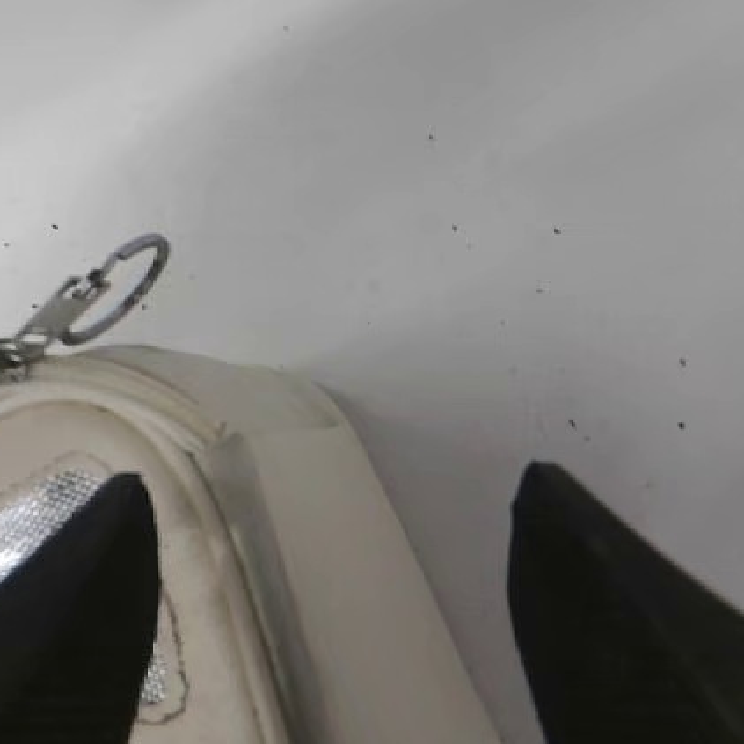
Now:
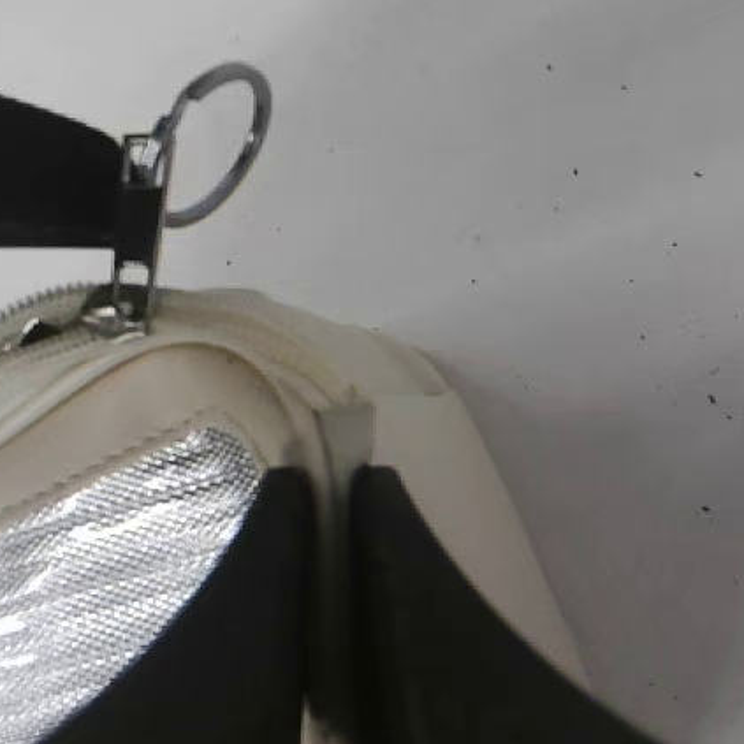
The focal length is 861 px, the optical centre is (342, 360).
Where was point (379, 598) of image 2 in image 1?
on the gripper
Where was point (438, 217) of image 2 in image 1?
[337, 266]
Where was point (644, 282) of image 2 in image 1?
[513, 323]
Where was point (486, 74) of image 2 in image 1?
[376, 143]
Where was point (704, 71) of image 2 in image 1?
[558, 144]
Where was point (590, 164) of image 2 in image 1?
[466, 222]
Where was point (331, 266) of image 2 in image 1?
[242, 310]
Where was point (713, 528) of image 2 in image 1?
hidden
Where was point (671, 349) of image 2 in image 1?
[536, 381]
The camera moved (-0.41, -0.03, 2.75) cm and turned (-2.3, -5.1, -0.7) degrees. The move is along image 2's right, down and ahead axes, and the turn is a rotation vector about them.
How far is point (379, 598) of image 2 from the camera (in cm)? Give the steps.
Match in image 1: it moves with the camera, so can't triangulate
Estimated depth: about 8.6 cm
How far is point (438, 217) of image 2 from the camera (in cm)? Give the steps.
Match in image 1: (337, 266)
Lens distortion: small
Without the rotation = (337, 266) rotated by (2.3, 5.1, 0.7) degrees = (415, 231)
Disparity in x = 415 - 438 = -23 px
Pixels from centre = 415 - 342 = 73 px
Depth = (focal length * move right - pixels from centre * move ahead) / disparity = (861 * (-0.41) - 73 * 2.75) / (-23) = (-353.01 - 200.75) / (-23) = -553.76 / (-23) = 24.1 cm
